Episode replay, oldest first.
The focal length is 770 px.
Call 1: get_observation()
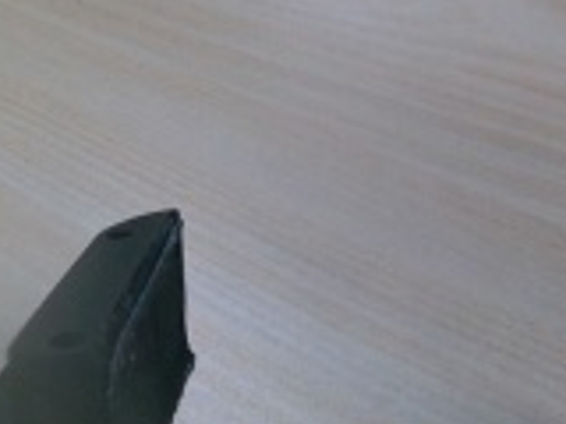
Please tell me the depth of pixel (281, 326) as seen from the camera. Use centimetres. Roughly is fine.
14 cm

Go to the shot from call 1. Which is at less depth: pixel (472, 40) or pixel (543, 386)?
Pixel (543, 386)

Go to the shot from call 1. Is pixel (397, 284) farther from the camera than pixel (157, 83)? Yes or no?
No

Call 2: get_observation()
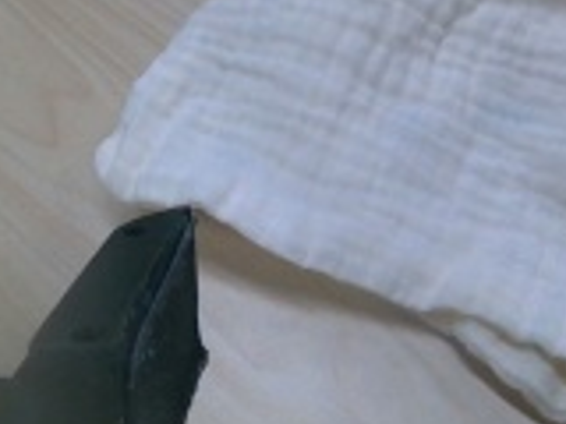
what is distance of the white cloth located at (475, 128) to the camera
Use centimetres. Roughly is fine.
21 cm

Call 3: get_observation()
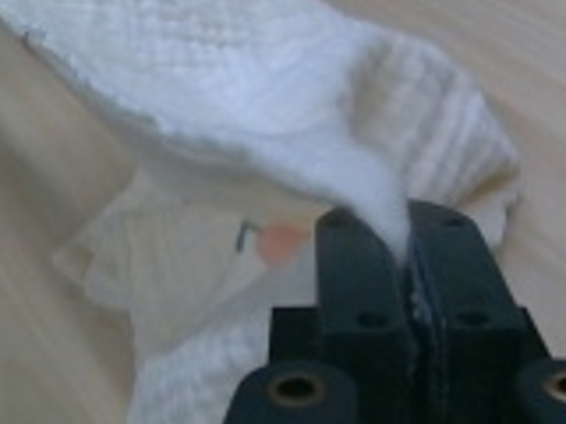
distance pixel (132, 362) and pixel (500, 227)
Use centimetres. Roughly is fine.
13 cm

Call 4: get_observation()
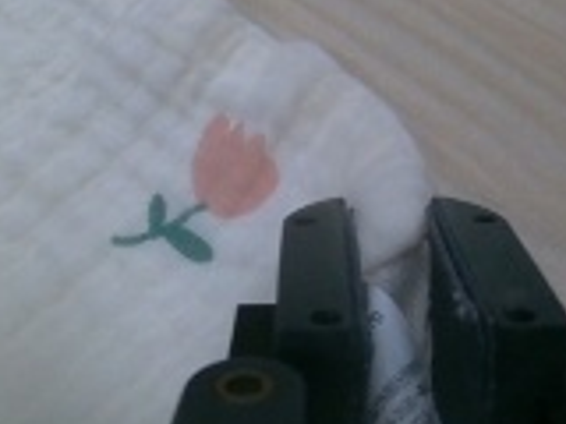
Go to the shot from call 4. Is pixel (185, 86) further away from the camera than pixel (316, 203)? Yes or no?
Yes

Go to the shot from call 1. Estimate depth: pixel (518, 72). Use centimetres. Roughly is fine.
17 cm

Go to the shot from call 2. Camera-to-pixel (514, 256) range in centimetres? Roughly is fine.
19 cm

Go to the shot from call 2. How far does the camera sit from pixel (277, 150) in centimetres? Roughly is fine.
21 cm

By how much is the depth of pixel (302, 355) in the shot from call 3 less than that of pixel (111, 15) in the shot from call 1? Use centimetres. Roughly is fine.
12 cm

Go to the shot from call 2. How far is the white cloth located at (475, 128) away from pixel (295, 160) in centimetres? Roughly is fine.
5 cm

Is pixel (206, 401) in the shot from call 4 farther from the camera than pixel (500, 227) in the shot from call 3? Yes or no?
No

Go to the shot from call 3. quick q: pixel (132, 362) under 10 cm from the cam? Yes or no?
No

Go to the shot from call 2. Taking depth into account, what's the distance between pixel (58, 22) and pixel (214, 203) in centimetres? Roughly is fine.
13 cm

